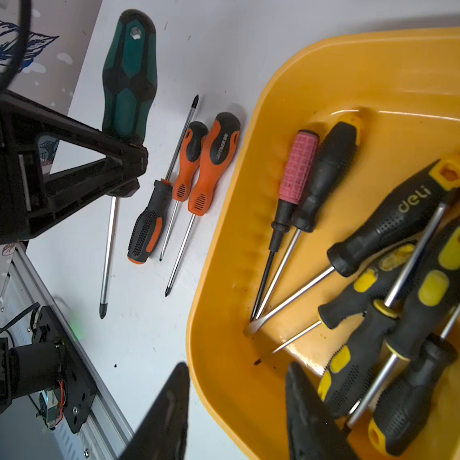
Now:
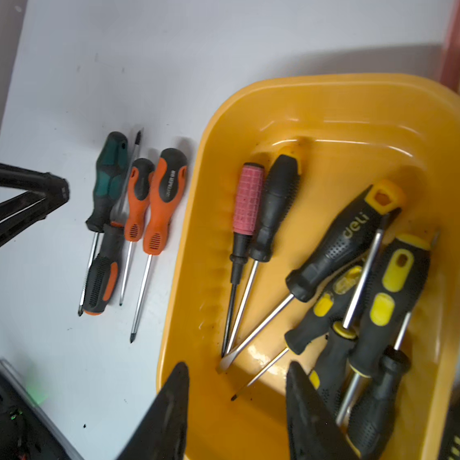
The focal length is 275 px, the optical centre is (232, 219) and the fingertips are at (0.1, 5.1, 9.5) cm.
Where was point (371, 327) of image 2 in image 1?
[417, 307]
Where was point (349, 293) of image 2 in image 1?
[396, 271]
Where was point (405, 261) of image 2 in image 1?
out of view
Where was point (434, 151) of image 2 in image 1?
out of view
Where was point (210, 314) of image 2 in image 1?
[244, 277]
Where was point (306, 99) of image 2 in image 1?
[375, 60]
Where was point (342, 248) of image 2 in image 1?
[395, 222]
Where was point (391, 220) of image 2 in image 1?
[457, 199]
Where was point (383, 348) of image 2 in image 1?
[427, 333]
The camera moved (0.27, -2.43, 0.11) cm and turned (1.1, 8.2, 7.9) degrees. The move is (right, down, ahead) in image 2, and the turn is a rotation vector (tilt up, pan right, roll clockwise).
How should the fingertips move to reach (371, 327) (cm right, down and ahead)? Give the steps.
Match in image 1: (417, 307)
Lens distortion: small
Without the rotation = (417, 307) rotated by (-1.1, -8.2, -7.9) degrees = (375, 284)
Disparity in y = 284 - 327 = -43 px
Pixels from centre = 284 - 219 = 65 px
Depth = (focal length * move down - pixels from centre * move ahead) / disparity = (275 * (-2.43) - 65 * 0.11) / (-43) = (-668.25 - 7.15) / (-43) = -675.4 / (-43) = 15.7 cm
Right of the camera ~ 8.0 cm
Down from the camera ~ 5.8 cm
Offset = (right, down, depth) - fingertips = (8.0, 5.8, 15.7) - (0.1, 5.1, 9.5) = (7.9, 0.7, 6.2) cm
Between the fingers? no
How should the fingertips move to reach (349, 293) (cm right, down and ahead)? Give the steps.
Match in image 1: (396, 271)
Lens distortion: small
Without the rotation = (396, 271) rotated by (-1.1, -8.2, -7.9) degrees = (352, 254)
Disparity in y = 254 - 293 = -39 px
Pixels from centre = 254 - 219 = 35 px
Depth = (focal length * move down - pixels from centre * move ahead) / disparity = (275 * (-2.43) - 35 * 0.11) / (-39) = (-668.25 - 3.85) / (-39) = -672.1 / (-39) = 17.2 cm
Right of the camera ~ 7.3 cm
Down from the camera ~ 4.3 cm
Offset = (right, down, depth) - fingertips = (7.3, 4.3, 17.2) - (0.1, 5.1, 9.5) = (7.2, -0.8, 7.7) cm
Between the fingers? no
